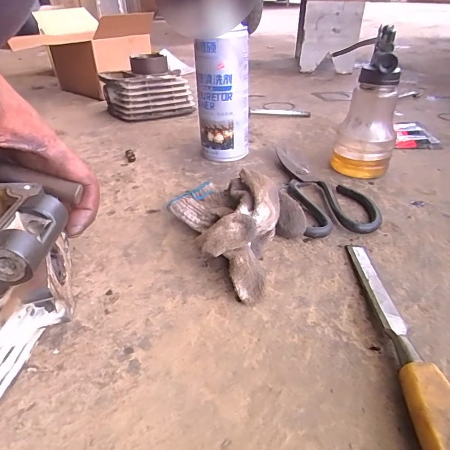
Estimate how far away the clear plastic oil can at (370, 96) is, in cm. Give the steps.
Edges: (392, 26), (356, 178)
Actual size parallel to the image plane ≈ 18.5 cm
Apparent size = √((392 − 356)² + (178 − 26)²) = 156 px
Focal length ≈ 360 px
Distance = focal length × actual size / apparent size = 360 × 18.5 / 156 = 42.7 cm
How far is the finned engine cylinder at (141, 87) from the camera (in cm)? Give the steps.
Edges: (102, 87), (190, 87)
Actual size parallel to the image plane ≈ 16.1 cm
Apparent size = 190 − 102 = 88 px
Distance = focal length × actual size / apparent size = 360 × 16.1 / 88 = 65.9 cm
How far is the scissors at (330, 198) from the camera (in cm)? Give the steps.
Edges: (277, 156), (382, 222)
Actual size parallel to the image plane ≈ 14.2 cm
Apparent size = √((382 − 277)² + (222 − 156)²) = 124 px
Distance = focal length × actual size / apparent size = 360 × 14.2 / 124 = 41.2 cm
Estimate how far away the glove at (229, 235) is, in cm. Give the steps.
Edges: (179, 195), (260, 298)
Actual size parallel to the image plane ≈ 11.5 cm
Apparent size = √((260 − 179)² + (298 − 195)²) = 131 px
Distance = focal length × actual size / apparent size = 360 × 11.5 / 131 = 31.6 cm
